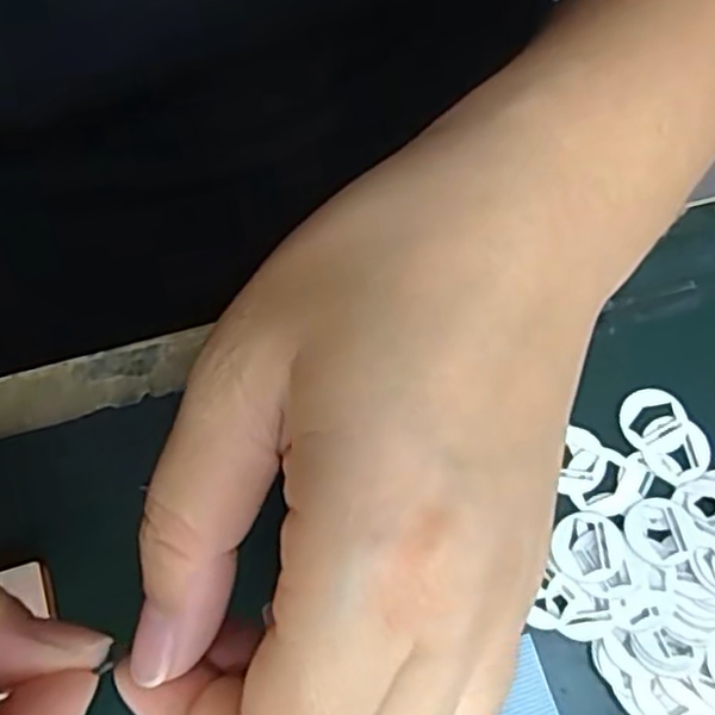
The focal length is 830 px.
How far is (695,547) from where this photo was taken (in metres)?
0.21

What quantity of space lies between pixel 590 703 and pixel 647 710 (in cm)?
1.3

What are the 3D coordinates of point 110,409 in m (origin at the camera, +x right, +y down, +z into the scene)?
(-0.067, 0.014, 0.228)

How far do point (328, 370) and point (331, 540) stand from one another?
27 mm

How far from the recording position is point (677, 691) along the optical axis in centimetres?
19.5

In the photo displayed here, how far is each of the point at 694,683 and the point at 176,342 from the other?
159mm

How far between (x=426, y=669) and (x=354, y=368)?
1.98 inches

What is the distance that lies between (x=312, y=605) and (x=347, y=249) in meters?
0.06

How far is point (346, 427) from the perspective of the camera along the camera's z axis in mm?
130

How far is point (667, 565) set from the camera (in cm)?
20.5

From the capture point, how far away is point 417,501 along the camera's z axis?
0.13 metres

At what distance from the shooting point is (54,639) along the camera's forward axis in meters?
0.15

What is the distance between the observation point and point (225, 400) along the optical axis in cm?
14.9

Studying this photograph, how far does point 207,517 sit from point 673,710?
0.12 meters

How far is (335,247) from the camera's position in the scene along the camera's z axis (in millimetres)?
150

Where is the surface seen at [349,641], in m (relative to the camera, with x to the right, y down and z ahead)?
(-0.001, 0.044, 0.128)

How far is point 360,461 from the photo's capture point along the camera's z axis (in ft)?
0.42

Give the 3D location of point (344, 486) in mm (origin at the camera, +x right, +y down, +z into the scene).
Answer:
(-2, 20, 127)
